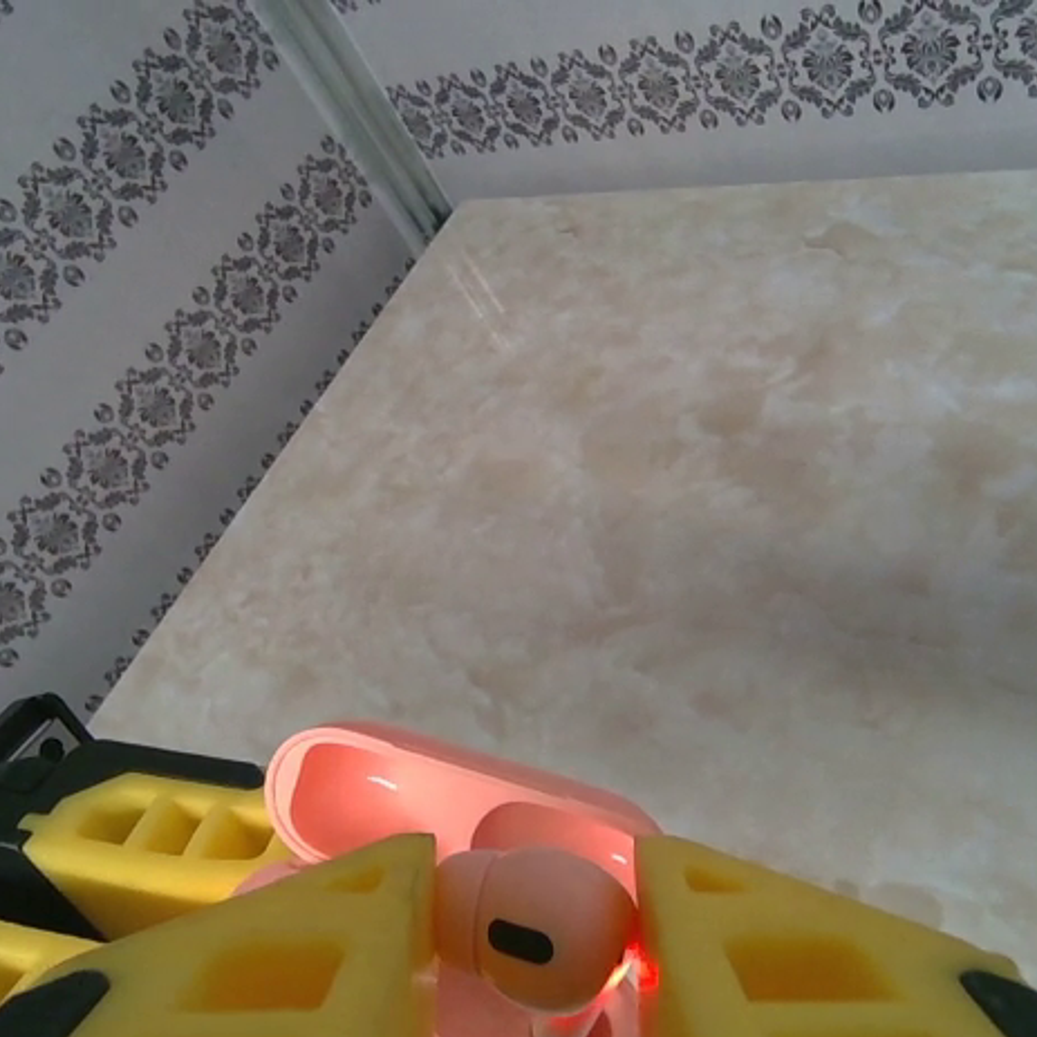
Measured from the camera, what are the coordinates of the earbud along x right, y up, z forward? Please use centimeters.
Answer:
(0.0, -3.6, 8.6)
